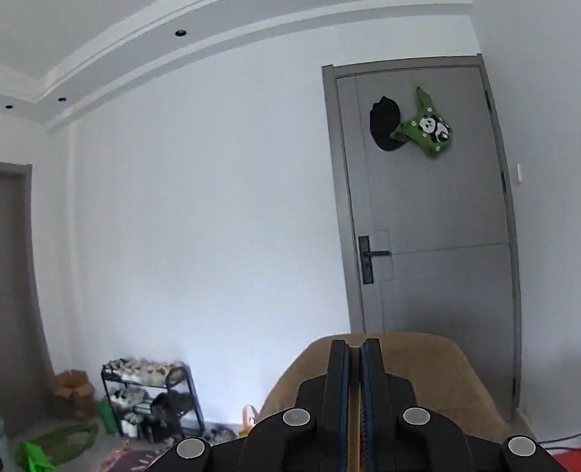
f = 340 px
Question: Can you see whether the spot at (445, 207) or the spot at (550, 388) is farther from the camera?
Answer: The spot at (445, 207).

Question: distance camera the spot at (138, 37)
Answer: Approx. 1.6m.

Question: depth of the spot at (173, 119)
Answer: Approx. 2.0m.

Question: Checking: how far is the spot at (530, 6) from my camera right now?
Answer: Approx. 0.8m.

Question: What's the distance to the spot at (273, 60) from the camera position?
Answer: Approx. 1.8m.

